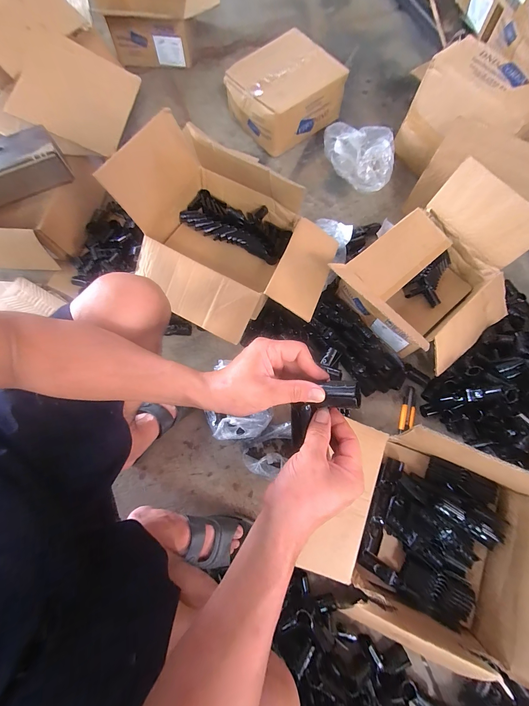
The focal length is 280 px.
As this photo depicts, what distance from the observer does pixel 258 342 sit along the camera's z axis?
31.8cm

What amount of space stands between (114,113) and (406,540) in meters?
1.470

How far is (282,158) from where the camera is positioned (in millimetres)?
987

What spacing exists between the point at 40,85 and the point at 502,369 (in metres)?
1.557

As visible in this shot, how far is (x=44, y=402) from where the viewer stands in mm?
384

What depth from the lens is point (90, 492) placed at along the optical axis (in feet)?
1.422

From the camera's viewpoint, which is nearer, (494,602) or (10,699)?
(10,699)

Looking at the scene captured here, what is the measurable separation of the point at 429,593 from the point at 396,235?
846 mm

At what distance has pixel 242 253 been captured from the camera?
78.1 centimetres

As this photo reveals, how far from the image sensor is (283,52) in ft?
3.009

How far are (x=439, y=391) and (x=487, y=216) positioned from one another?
18.78 inches

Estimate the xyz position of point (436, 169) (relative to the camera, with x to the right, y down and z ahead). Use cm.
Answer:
(53.1, -56.8, 85.1)

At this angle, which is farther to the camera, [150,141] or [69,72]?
[69,72]

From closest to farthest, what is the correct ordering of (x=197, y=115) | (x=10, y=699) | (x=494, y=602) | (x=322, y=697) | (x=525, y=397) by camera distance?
1. (x=10, y=699)
2. (x=322, y=697)
3. (x=494, y=602)
4. (x=525, y=397)
5. (x=197, y=115)

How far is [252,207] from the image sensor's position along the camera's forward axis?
79.8 centimetres

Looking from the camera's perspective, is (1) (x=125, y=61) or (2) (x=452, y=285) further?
(1) (x=125, y=61)

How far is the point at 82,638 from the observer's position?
12.95 inches

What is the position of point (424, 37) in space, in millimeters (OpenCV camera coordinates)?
(673, -1322, 1155)

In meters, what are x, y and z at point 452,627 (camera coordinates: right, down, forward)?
(0.394, 0.575, 0.577)

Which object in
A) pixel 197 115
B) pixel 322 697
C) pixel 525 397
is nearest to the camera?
pixel 322 697

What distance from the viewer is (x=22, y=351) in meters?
0.289

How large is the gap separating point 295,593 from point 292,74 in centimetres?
147.9

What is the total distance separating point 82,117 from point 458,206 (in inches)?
47.01
